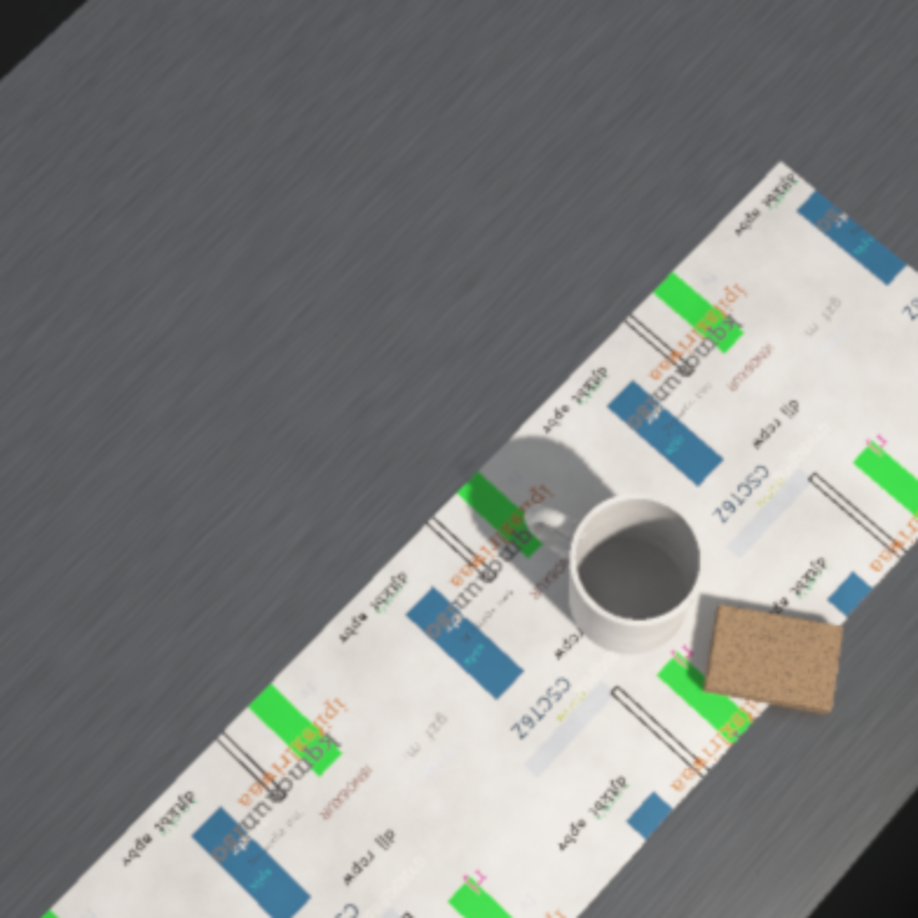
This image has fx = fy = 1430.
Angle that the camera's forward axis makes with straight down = 17°
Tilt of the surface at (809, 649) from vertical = 90°
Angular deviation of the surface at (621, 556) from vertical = 89°
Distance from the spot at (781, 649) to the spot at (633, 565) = 10.6 centimetres
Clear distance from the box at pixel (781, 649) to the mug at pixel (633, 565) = 1.7 centimetres
